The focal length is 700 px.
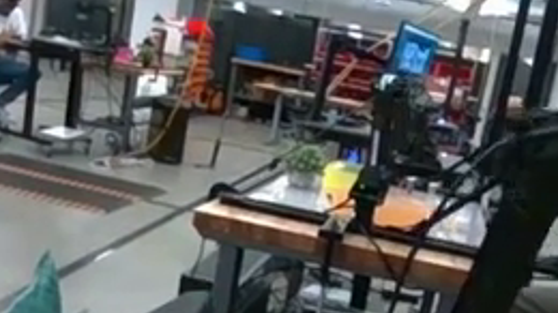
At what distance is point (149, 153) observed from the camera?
584.3 cm

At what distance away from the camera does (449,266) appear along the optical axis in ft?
5.364

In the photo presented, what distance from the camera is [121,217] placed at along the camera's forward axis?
4.659 m

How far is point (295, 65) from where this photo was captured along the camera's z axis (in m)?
5.552

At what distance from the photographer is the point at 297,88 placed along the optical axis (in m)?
5.595

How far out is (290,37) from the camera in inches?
217.56

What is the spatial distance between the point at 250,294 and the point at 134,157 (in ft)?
12.904

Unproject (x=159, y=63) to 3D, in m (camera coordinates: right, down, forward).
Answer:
(-0.908, -0.716, 5.604)

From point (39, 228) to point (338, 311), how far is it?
83.61 inches

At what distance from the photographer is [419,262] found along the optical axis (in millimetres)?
1670

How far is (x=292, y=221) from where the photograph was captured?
1.878 metres

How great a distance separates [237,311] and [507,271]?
163.9 cm

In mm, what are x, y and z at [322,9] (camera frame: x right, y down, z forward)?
(364, -1152, 5585)

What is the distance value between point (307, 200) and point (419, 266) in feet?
1.617

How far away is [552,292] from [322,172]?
2.953 ft

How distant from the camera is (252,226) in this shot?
5.887 feet

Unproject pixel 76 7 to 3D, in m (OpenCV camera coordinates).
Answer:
(-1.556, -1.147, 5.676)
